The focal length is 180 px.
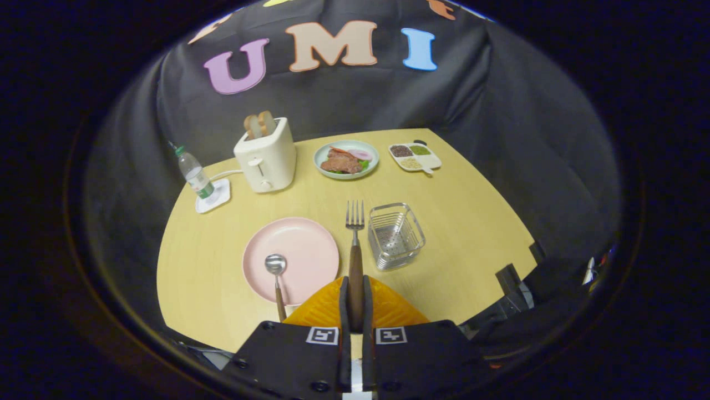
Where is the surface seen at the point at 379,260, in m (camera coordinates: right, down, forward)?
(0.037, 0.108, 0.307)

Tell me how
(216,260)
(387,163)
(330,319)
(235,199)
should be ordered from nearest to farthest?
1. (330,319)
2. (216,260)
3. (235,199)
4. (387,163)

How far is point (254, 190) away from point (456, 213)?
56.0 centimetres

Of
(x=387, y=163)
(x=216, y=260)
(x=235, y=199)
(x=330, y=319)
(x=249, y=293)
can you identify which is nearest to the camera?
(x=330, y=319)

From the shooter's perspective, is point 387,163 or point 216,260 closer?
point 216,260

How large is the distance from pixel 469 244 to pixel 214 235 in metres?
0.647

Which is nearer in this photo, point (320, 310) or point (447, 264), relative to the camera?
point (320, 310)

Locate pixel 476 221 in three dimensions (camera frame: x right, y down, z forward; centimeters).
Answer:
(31.7, 4.4, 41.1)

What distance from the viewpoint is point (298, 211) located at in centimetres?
43.5

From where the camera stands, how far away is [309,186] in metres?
0.496

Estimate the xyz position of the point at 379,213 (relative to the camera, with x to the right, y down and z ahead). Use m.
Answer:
(0.048, 0.016, 0.425)

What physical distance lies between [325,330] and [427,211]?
425 millimetres

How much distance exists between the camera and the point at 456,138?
2.690 ft

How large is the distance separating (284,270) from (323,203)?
21.4 centimetres

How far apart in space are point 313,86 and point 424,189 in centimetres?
61.2

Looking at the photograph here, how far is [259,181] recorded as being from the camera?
0.421m

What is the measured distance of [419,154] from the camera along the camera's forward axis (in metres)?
0.606

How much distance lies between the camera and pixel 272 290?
11.33 inches

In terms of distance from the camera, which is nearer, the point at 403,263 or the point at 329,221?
the point at 403,263

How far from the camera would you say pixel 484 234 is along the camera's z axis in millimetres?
383

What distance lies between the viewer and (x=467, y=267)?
0.326 meters

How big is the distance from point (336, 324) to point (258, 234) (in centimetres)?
34.9

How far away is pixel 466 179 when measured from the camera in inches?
21.03
